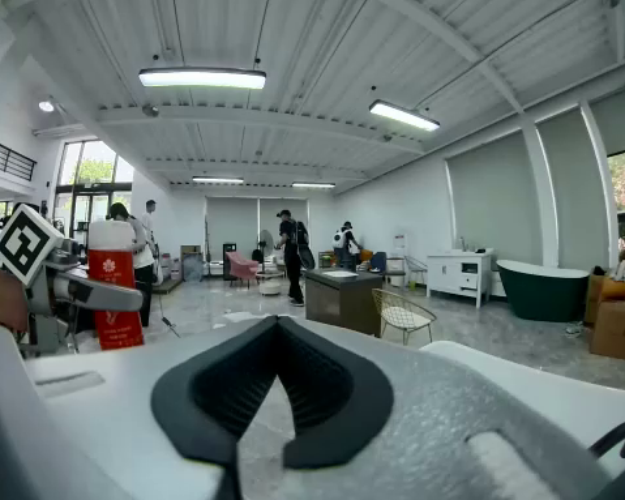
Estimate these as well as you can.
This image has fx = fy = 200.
The camera sees the point at (373, 109) at a depth of 6.0 ft.
From where the picture was taken, the point at (397, 60) is about 4.7 ft away.
The point at (176, 265) has a depth from the camera of 15.2 ft.
Comparing the point at (458, 189) with the point at (309, 171), the object at greater depth is the point at (309, 171).
In this image, the depth of the point at (349, 146) is roughly 11.4 ft.
The depth at the point at (260, 114) is 6.9 ft.
